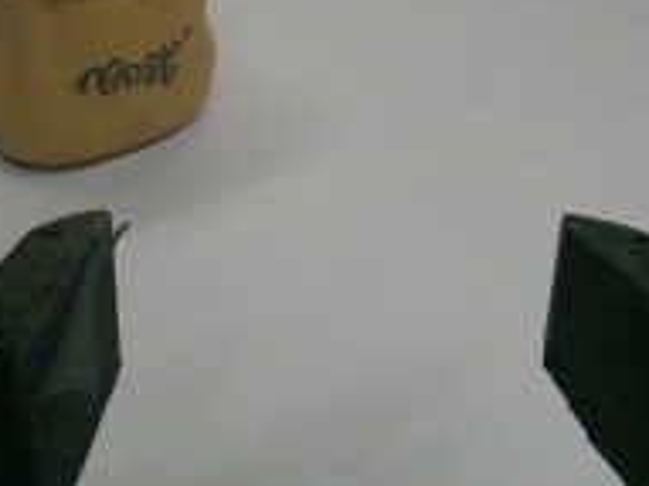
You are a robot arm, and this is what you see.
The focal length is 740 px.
Please estimate how far the surface at column 406, row 467 lies from the pot seen at column 83, row 11. 14.3 cm
Please estimate how far the surface at column 236, row 392 lies from the surface at column 120, row 463. 3.3 cm
Please estimate how far the surface at column 147, row 406 lies from the surface at column 174, row 236. 5.8 cm
Please estimate how far the surface at column 351, row 453 lies from the surface at column 409, row 300. 5.3 cm
Check whether the distance from the camera to the pot seen at column 83, row 11 exceeds 9 cm. yes
Estimate the distance between the camera and the surface at column 406, row 467. 17.7 cm
Given 50 cm, is the surface at column 409, row 300 nearer the camera than that? yes
